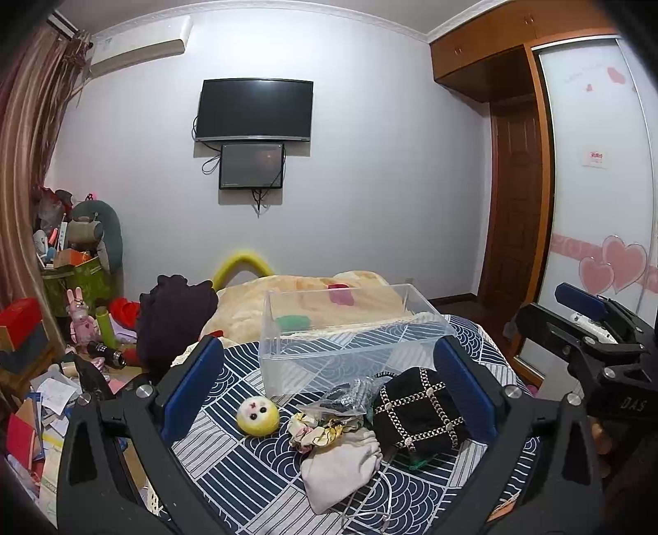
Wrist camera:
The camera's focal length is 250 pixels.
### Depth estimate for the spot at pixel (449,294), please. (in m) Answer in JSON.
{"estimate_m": 2.27}

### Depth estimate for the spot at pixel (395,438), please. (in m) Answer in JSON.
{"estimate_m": 0.21}

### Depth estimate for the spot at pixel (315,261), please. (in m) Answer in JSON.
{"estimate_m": 1.77}

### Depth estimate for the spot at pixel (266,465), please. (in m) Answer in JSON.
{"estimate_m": 0.20}

